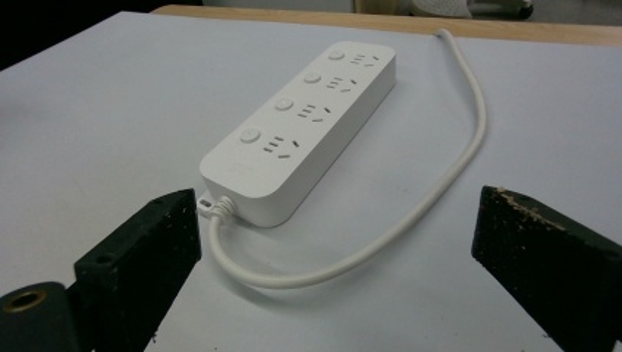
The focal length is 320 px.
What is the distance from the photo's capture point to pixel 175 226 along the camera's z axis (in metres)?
0.080

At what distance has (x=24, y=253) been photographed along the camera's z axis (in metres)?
0.221

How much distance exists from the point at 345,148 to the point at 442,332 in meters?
0.143

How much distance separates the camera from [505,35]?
1.262ft

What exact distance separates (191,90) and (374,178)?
0.230m

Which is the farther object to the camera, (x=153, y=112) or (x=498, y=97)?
(x=153, y=112)

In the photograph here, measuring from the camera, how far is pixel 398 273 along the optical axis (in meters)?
0.177

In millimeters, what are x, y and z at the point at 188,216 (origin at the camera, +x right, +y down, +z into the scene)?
(-33, 11, 87)

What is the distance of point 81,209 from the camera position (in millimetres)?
243

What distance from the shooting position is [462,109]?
0.879 feet

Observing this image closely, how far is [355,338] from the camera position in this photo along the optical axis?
15.8cm

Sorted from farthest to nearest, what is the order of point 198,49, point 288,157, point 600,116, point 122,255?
1. point 198,49
2. point 600,116
3. point 288,157
4. point 122,255

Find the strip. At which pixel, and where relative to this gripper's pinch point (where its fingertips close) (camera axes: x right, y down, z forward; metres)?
(308, 125), offset (-0.010, -0.043, 0.118)

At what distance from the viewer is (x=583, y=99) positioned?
10.15 inches

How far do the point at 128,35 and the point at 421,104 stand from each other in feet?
1.500

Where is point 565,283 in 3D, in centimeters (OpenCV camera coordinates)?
(5.4, 2.3, 6.7)

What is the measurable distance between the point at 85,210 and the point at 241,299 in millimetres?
153

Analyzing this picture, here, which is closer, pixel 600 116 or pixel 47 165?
pixel 600 116
